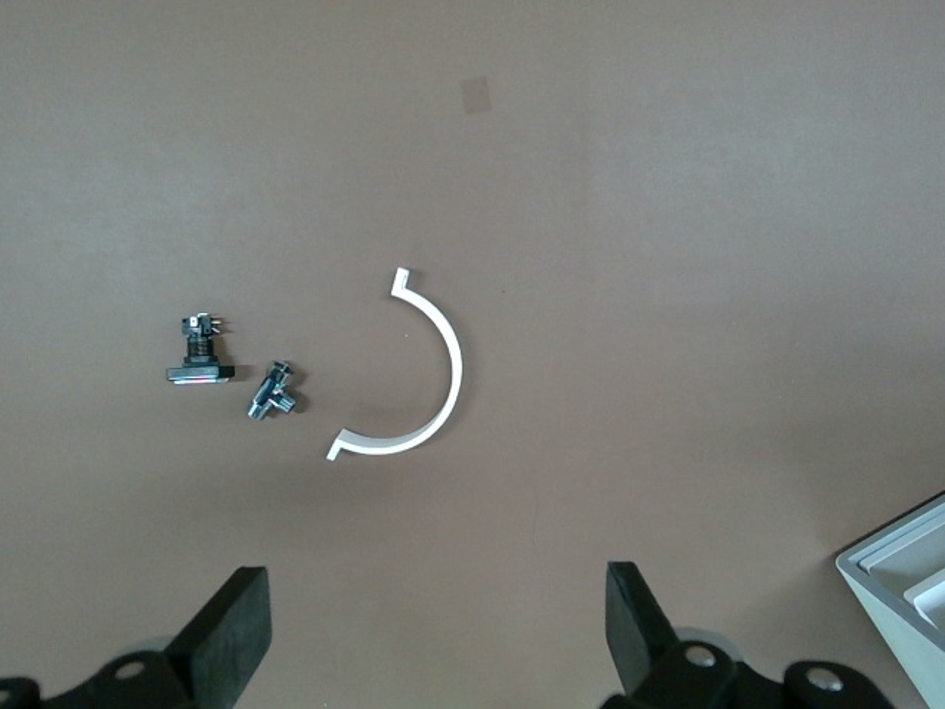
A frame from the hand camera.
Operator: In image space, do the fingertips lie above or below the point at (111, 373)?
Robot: In the image, the fingertips are below the point at (111, 373).
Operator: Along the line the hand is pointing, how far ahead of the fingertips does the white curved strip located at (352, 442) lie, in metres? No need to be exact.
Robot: Approximately 0.38 m.
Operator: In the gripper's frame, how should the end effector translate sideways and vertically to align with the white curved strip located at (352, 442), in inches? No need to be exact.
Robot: It's 4 in left and 2 in down in the gripper's frame.
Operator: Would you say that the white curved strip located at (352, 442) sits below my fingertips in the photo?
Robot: No.
